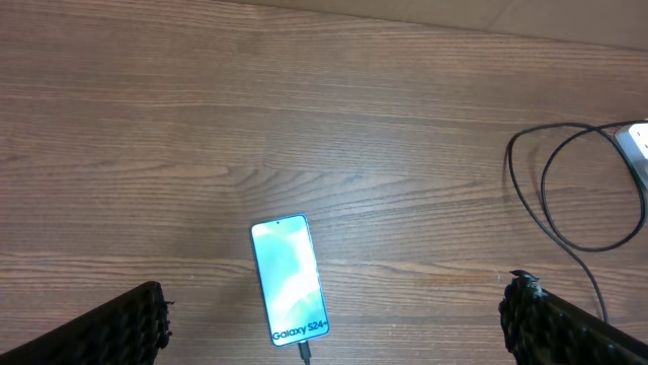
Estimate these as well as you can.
Of the phone at (x=281, y=243) and the white plug at (x=631, y=136), how many sit further left in the photo than the white plug at (x=631, y=136): none or one?
One.
Viewed from the camera, which direction does the white plug at (x=631, y=136) move if it trades places with the phone at (x=281, y=243): left or right?
Left.
